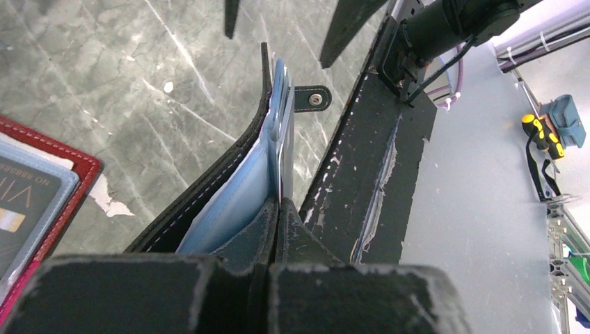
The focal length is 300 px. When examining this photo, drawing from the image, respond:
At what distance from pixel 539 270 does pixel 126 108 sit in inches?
25.20

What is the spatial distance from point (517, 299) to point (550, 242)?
0.711ft

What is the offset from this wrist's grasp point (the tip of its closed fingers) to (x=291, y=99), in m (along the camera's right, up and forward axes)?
(0.005, 0.052, 0.001)

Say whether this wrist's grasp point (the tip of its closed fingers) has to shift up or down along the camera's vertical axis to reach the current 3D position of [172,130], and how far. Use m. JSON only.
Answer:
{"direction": "up", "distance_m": 0.043}

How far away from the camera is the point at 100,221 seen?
0.17 metres

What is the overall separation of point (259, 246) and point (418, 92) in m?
0.36

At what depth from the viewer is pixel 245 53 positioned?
252mm

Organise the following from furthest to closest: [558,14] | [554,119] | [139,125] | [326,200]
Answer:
[554,119] > [558,14] > [326,200] > [139,125]

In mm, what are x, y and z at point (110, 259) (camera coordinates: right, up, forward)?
(-21, -10, 34)

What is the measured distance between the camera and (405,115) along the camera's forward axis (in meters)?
0.36

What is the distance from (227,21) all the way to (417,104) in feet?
0.99

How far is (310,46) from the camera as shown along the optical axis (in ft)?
0.99

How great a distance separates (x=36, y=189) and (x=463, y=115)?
0.51 m

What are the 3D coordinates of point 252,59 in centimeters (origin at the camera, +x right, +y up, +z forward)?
(-3.5, 9.3, 25.5)

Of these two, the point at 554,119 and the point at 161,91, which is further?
the point at 554,119

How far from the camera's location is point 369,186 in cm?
30.2

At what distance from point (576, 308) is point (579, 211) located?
0.613 ft

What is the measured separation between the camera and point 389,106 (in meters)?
0.35

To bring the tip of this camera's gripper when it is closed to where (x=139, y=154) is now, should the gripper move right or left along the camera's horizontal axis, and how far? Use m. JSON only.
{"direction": "left", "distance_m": 0.091}

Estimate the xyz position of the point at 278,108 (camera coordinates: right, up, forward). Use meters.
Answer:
(-0.007, 0.027, 0.133)

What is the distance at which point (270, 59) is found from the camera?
0.875 ft

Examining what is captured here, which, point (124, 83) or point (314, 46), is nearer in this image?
point (124, 83)

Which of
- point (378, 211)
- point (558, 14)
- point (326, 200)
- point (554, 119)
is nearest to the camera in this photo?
point (326, 200)

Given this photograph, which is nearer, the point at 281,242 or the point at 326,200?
the point at 281,242

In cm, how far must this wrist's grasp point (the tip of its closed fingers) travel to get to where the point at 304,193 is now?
10.6

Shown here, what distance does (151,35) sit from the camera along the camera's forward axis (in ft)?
0.68

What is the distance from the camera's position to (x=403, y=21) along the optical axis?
1.291 feet
